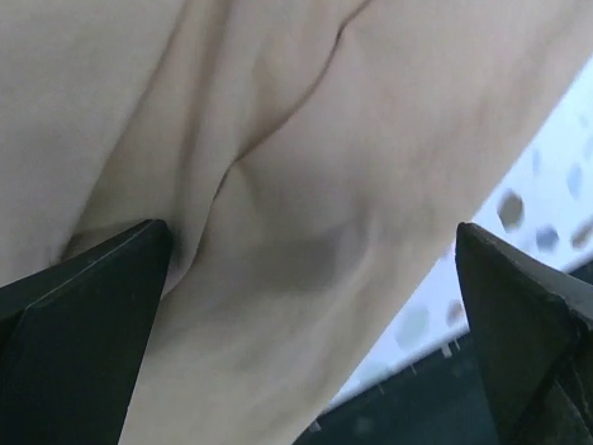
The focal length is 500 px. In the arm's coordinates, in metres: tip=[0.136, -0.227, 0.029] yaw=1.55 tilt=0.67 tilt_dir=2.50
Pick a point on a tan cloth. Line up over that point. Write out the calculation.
Tan cloth: pixel (294, 51)
Spot straight below the gripper: (291, 212)
Gap right in the picture: about 0.005 m
Gap up in the picture: about 0.051 m
Picture right, in the arm's axes = (cos(yaw), sin(yaw)) = (cos(1.55), sin(1.55)) = (0.021, 1.000)
Picture up, in the arm's axes = (-sin(yaw), cos(yaw)) = (-1.000, 0.021)
Move = gap right * picture right + gap up * picture up = 0.005 * (0.021, 1.000) + 0.051 * (-1.000, 0.021) = (-0.051, 0.006) m
New position = tip + move = (0.136, -0.227) + (-0.051, 0.006) = (0.085, -0.221) m
Length of the move = sqrt((-0.051)^2 + 0.006^2) = 0.051 m
Already lined up (within 0.02 m)? 0.051 >= 0.02, so no
